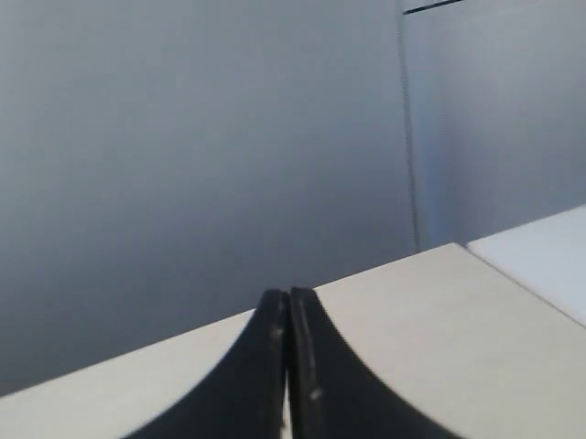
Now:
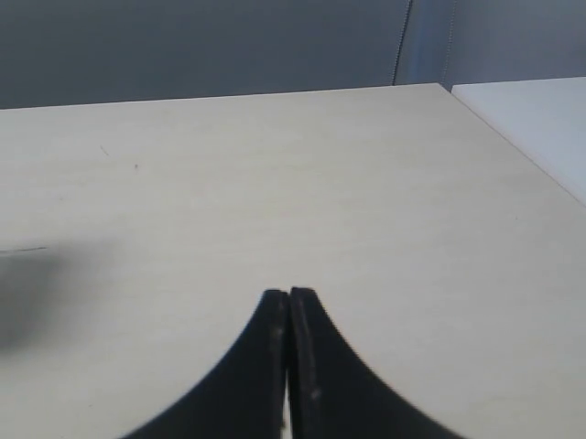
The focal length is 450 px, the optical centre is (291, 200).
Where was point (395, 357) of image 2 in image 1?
out of view
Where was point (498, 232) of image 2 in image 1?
[556, 414]
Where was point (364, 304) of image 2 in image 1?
out of view
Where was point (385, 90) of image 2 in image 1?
[410, 269]
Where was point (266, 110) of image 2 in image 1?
hidden
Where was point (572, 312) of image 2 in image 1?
out of view
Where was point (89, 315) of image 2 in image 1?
out of view
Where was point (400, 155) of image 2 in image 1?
[441, 341]
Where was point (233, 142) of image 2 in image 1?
hidden
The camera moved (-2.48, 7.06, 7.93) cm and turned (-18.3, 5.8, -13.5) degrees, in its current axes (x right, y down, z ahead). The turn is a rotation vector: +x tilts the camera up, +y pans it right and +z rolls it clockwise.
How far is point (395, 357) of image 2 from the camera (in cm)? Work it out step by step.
Match in image 1: out of view, so can't triangulate
Estimated depth ~ 30.8 cm
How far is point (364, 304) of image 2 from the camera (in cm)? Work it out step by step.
Match in image 1: out of view, so can't triangulate
Estimated depth ~ 34.4 cm
